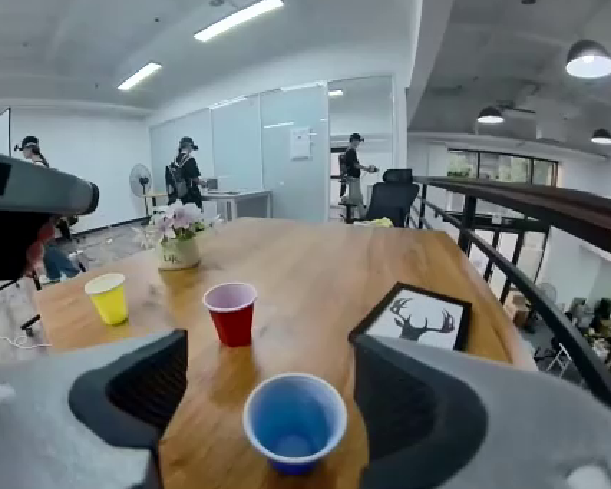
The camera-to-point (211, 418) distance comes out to 0.2 m.
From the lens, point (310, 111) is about 3.0 m away.
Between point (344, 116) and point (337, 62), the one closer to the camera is point (337, 62).
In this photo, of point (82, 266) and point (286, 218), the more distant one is point (286, 218).
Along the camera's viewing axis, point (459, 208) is 4.6 m out.
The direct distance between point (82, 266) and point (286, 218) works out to 3.2 m.
